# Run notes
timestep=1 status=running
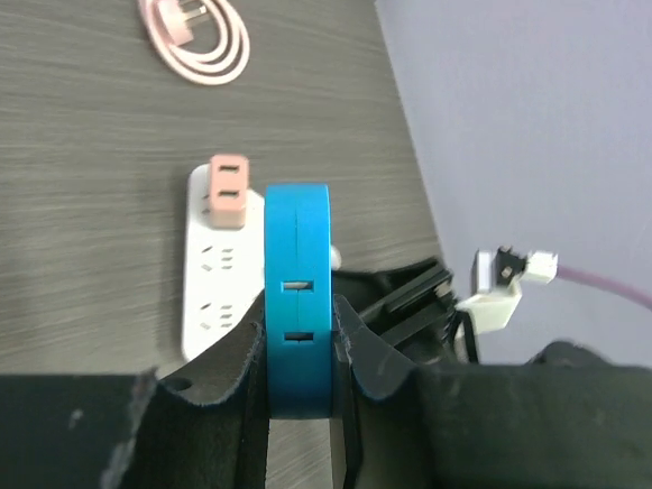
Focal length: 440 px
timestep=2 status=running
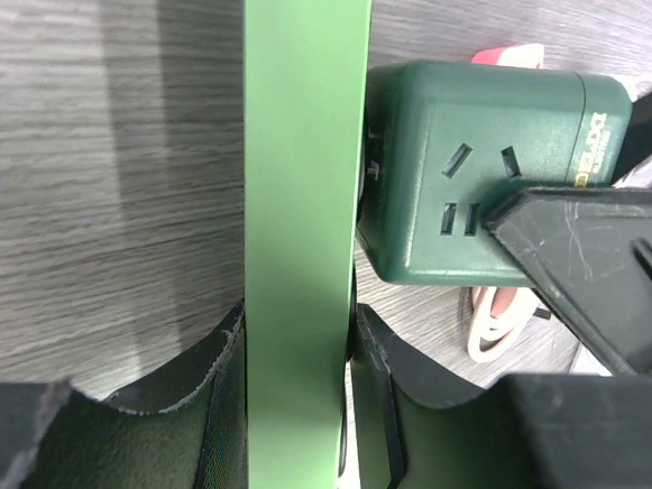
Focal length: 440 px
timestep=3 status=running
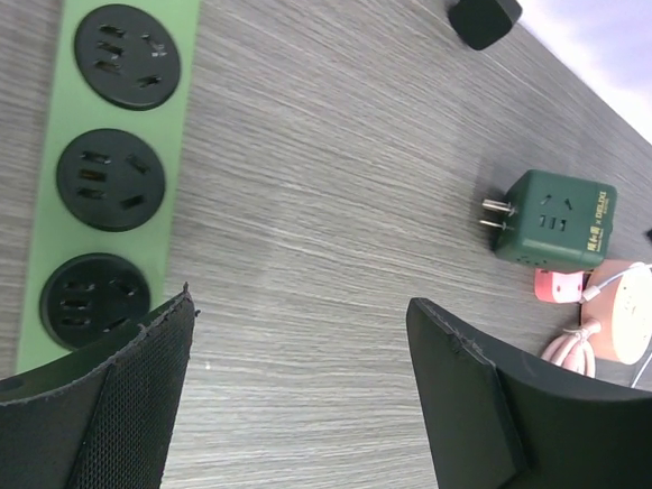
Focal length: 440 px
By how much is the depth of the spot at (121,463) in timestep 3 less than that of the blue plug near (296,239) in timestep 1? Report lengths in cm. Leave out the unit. 2.4
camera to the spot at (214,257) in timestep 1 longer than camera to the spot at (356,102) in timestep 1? no
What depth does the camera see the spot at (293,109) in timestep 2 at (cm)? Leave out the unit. 10.5
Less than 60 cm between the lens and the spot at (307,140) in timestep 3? yes
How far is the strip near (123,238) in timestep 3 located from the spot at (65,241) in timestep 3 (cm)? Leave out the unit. 1.9
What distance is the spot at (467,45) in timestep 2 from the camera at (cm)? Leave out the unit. 22.1
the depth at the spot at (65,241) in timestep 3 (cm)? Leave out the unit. 14.8
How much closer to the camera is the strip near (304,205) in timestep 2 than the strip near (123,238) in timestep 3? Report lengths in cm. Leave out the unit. 4.7
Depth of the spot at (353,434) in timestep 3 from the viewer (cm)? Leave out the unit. 26.5
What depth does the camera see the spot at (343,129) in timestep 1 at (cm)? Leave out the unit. 49.4
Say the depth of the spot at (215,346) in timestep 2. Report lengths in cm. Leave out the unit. 9.7
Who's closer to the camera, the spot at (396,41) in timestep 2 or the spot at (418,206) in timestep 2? spot at (418,206) in timestep 2
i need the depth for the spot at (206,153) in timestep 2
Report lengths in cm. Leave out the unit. 14.1
